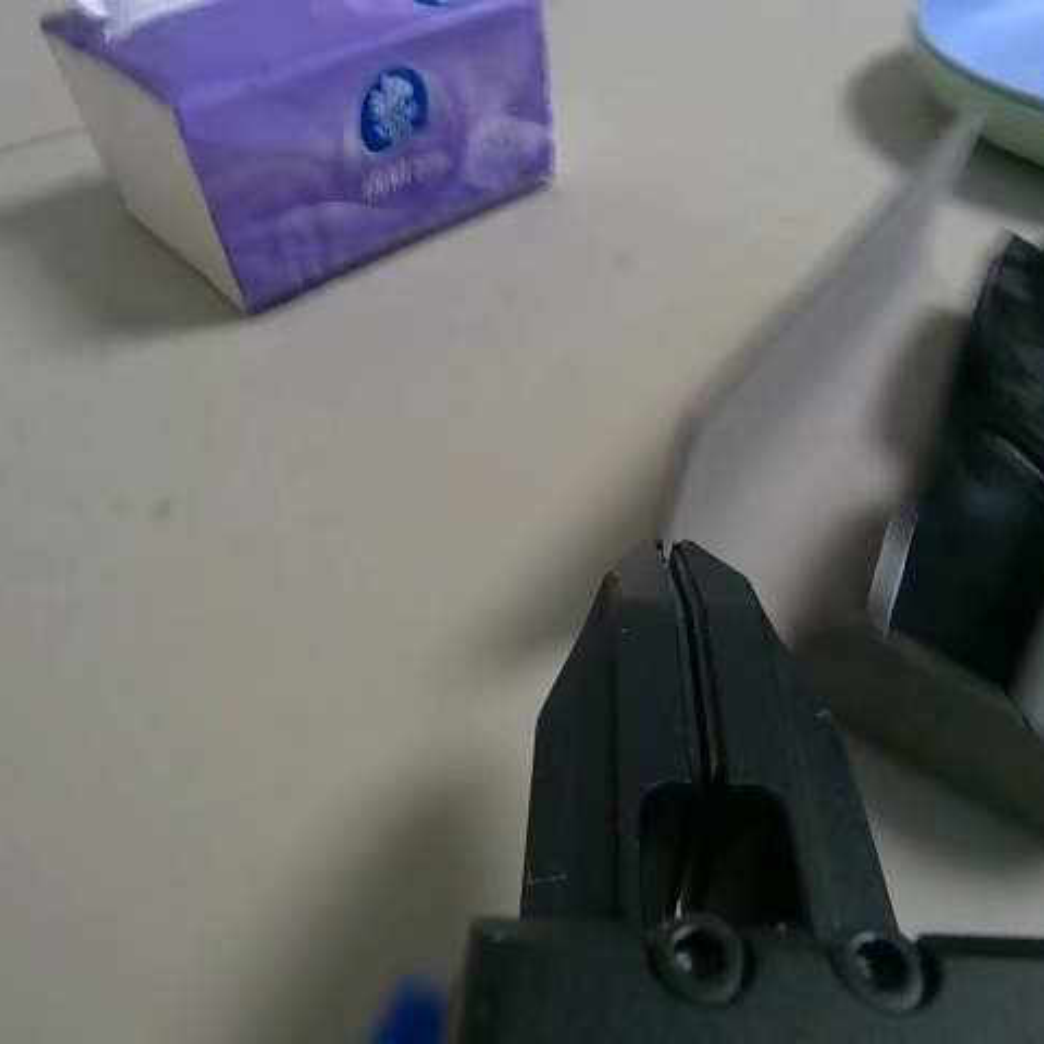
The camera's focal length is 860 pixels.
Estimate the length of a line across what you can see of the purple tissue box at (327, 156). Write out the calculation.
Real size ≈ 14.2 cm
Opposite edges: (101, 156), (553, 156)
Size in the image = 553 - 101 = 452 px
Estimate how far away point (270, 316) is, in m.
0.253
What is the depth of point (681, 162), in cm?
30.9
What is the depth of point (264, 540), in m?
0.196
